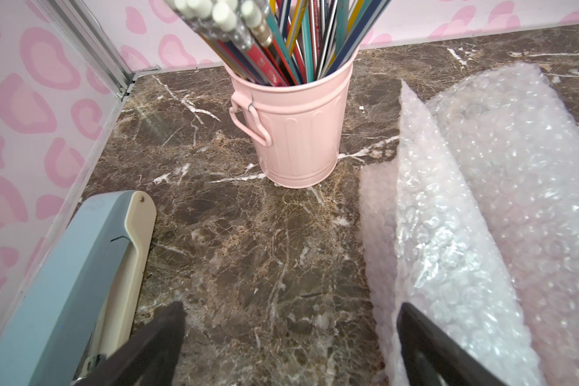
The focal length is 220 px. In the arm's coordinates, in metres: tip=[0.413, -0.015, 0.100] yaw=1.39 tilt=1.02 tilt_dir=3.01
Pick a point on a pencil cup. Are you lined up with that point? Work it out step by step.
Pencil cup: pixel (293, 116)
Where the gripper would land if lowered straight down: (299, 322)
Error right in the image ≈ 0.003 m
Error up in the image ≈ 0.110 m
Image right, in the arm's axes = (cos(yaw), sin(yaw)) = (cos(1.39), sin(1.39)) = (0.180, 0.984)
Image up, in the arm's axes = (-sin(yaw), cos(yaw)) = (-0.984, 0.180)
Move = error right · image right + error up · image up = 0.003 · (0.180, 0.984) + 0.110 · (-0.984, 0.180) = (-0.108, 0.023) m
Target = tip + move = (0.413, -0.015) + (-0.108, 0.023) = (0.305, 0.008) m
Length of the move = √((-0.108)² + 0.023²) = 0.110 m
Lined up (within 0.02 m)? 0.110 ≥ 0.02, so no
